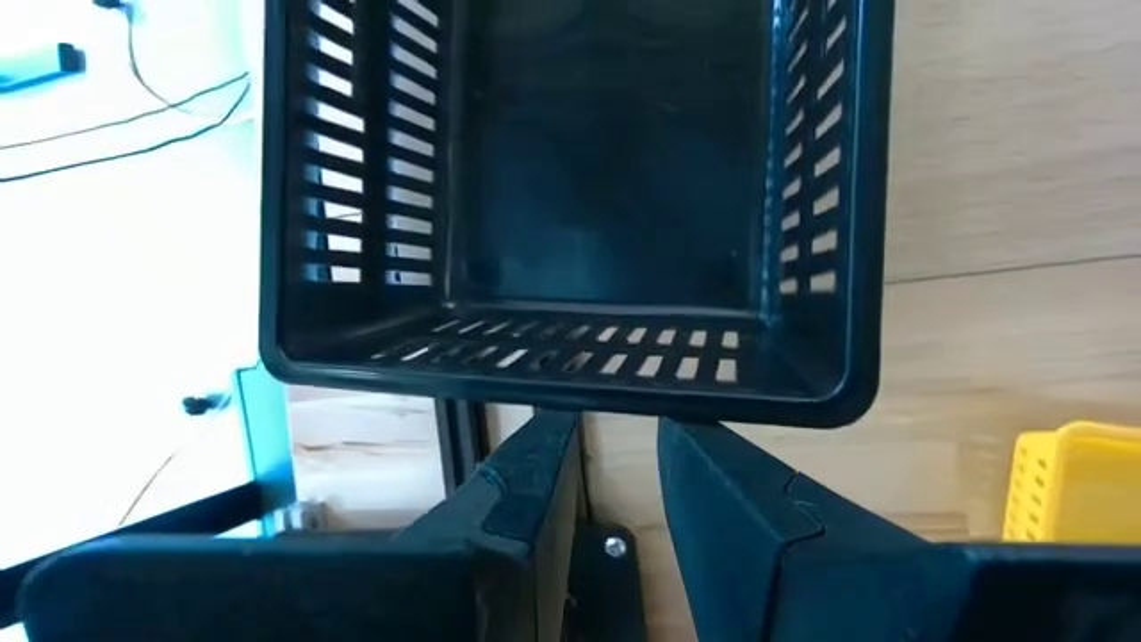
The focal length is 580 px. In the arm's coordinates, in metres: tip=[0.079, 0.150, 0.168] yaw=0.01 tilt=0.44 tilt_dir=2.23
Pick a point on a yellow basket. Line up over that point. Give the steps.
Yellow basket: at (1052, 516)
Spot straight below the gripper: (700, 364)
Offset right in the image ≈ 0.135 m
Offset up in the image ≈ -0.055 m
Image right, in the arm's axes = (cos(yaw), sin(yaw)) = (cos(0.01), sin(0.01)) = (1.000, 0.010)
Image up, in the arm's axes = (-sin(yaw), cos(yaw)) = (-0.010, 1.000)
Move = offset right * image right + offset up * image up = 0.135 * (1.000, 0.010) + (-0.055) * (-0.010, 1.000) = (0.136, -0.054) m
Goal = tip + move = (0.079, 0.150) + (0.136, -0.054) = (0.215, 0.096) m
Length of the move = sqrt(0.136^2 + (-0.054)^2) = 0.146 m
Lined up already (within 0.02 m)? 0.146 >= 0.02, so no
